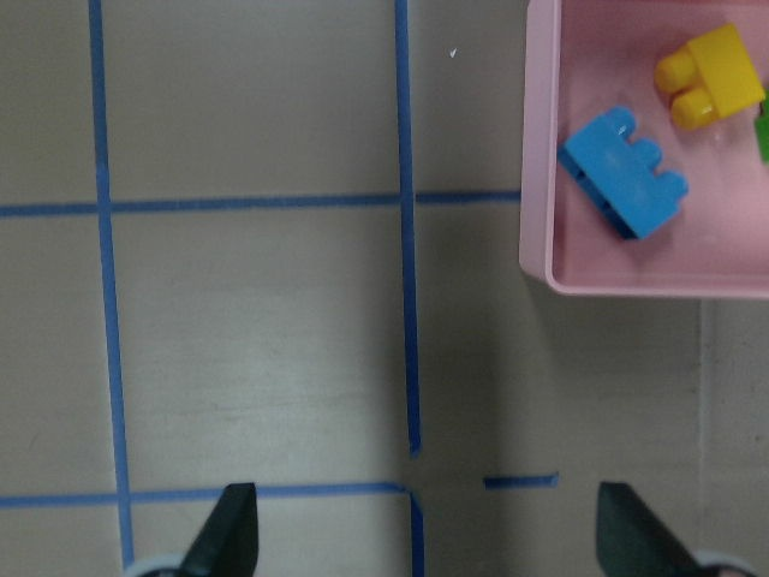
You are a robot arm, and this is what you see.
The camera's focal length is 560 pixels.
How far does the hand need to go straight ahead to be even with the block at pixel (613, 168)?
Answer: 26.8cm or so.
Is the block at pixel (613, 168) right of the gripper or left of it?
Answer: The block at pixel (613, 168)? right.
